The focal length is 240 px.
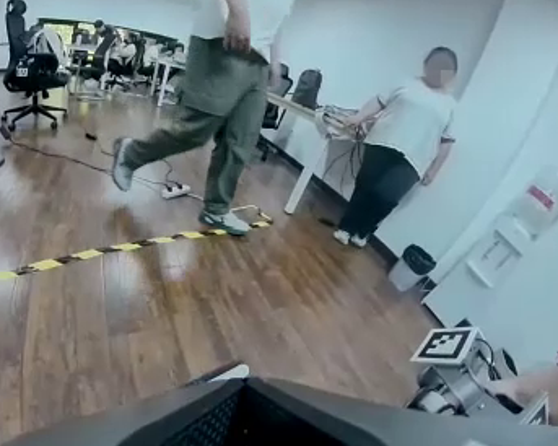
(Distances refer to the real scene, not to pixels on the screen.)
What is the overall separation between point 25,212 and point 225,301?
3.530 ft

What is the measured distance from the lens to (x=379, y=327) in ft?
4.14

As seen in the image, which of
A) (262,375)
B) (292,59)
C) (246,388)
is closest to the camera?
(246,388)

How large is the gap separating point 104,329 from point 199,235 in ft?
2.32

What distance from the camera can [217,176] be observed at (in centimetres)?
126.1

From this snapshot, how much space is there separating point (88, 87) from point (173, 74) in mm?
1586

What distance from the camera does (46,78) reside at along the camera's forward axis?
1.46m

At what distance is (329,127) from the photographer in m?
1.65

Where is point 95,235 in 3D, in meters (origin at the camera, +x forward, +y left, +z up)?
(0.926, 0.825, -0.032)

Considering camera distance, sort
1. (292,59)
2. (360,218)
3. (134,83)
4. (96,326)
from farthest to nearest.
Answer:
(134,83) > (292,59) > (360,218) > (96,326)

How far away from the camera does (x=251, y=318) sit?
946mm

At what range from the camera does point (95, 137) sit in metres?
1.78

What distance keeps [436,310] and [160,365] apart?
186.2 centimetres

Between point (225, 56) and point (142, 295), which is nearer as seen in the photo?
point (142, 295)

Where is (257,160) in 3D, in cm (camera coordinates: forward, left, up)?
(289.2, 23.8, 74.1)

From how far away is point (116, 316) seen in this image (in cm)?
67.7

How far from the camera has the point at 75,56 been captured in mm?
3014

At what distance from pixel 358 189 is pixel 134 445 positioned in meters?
1.98

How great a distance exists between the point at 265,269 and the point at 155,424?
121.4cm

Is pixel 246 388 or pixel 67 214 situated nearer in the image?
pixel 246 388

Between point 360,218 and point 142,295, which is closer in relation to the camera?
point 142,295

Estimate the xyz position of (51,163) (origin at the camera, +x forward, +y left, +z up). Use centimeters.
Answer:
(121.9, 147.1, 45.9)

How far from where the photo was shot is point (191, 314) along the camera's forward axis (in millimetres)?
830
